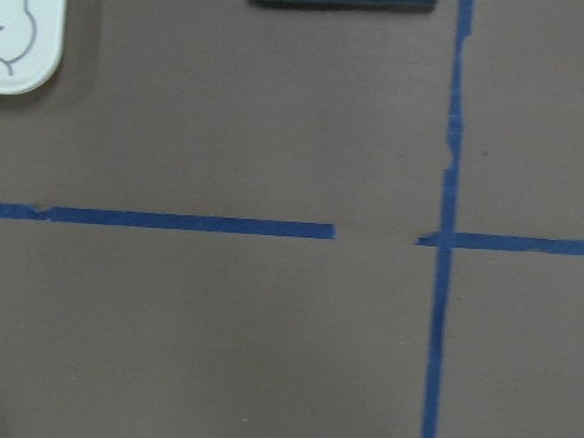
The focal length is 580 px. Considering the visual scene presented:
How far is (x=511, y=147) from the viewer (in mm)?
374

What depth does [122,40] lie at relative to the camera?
38.6cm

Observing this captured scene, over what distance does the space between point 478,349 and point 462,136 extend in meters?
0.142

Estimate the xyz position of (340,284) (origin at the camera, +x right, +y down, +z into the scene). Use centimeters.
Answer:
(3.2, 4.4, 38.3)

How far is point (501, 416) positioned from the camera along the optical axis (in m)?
0.379

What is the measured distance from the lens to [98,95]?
38.8 cm

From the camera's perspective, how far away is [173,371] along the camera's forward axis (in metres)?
0.391

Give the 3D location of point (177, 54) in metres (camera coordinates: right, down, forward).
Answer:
(-0.076, -0.109, 0.384)

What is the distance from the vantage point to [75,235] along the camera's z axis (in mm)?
392

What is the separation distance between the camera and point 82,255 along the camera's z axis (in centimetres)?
39.2

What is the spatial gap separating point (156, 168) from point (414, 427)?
0.244 meters

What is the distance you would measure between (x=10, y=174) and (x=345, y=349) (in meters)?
0.253

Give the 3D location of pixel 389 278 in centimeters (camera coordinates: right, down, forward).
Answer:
(6.5, 3.9, 38.1)

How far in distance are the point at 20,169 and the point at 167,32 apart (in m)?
0.135

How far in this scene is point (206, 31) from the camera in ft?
1.257

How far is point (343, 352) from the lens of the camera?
1.259 feet

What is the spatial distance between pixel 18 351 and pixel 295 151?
0.233m

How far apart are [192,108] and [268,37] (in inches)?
2.70
